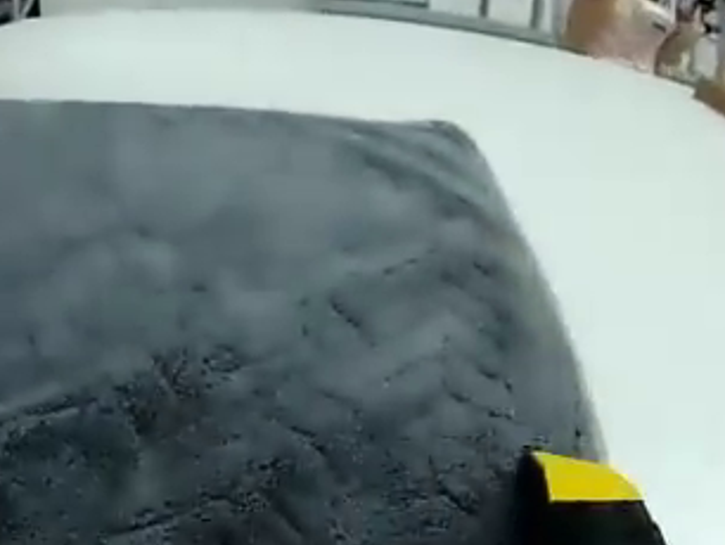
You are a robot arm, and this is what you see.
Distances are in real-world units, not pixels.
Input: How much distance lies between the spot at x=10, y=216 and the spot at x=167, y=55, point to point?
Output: Around 16.2 inches.
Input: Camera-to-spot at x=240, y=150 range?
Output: Somewhere near 11.1 inches.
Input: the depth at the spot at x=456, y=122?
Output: 15.4 inches, roughly.
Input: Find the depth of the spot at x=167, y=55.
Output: Roughly 20.6 inches from the viewpoint.
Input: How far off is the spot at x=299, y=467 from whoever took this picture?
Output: 4.6 inches from the camera.
